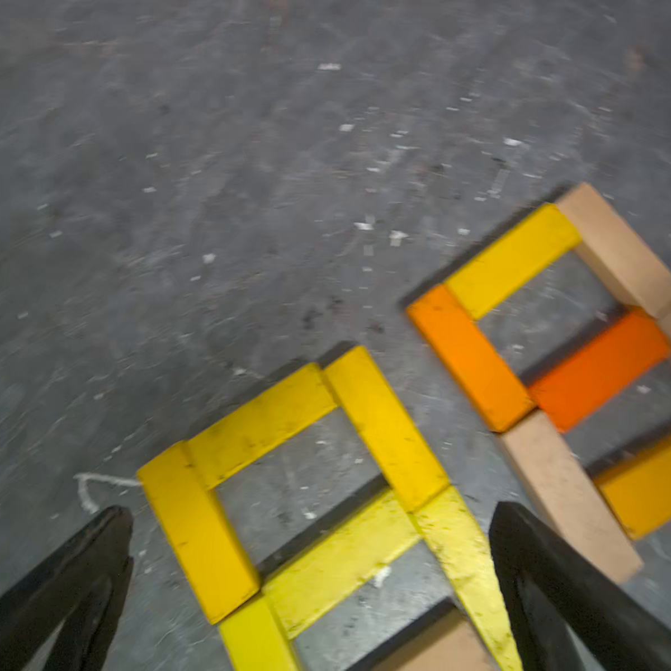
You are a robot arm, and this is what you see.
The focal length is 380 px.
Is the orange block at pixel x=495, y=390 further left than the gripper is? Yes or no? no
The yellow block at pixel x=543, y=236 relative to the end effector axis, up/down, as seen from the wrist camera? 2.4 cm up
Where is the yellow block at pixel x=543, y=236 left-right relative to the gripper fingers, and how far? 15.1 cm right
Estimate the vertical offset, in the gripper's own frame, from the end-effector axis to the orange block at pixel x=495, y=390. 4.9 cm down
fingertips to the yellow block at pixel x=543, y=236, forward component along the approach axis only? about 17.9 cm
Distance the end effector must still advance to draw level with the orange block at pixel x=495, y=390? about 12.2 cm
